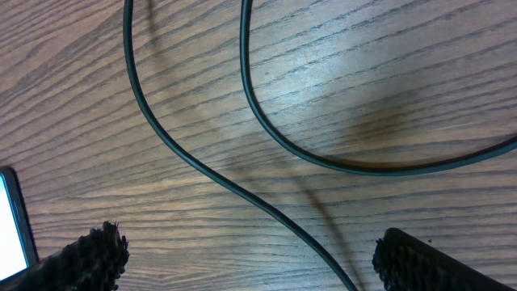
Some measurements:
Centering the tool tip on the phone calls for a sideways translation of 21 cm to the left.
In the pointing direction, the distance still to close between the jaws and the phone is 10 cm.
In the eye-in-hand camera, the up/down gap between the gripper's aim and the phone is 11 cm down.
